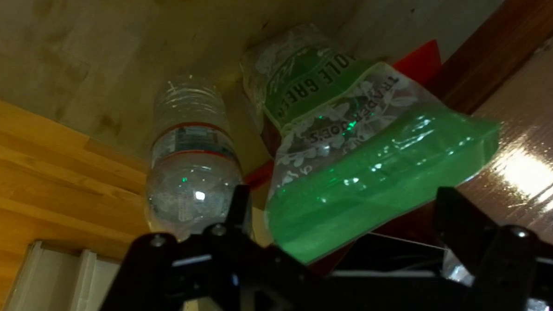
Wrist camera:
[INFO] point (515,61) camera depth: 0.210 meters
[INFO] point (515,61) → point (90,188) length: 1.483 meters
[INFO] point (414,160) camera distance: 0.167 meters
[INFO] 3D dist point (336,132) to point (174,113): 0.126 meters
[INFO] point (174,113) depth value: 0.252 meters
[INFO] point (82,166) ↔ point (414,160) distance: 1.403 meters
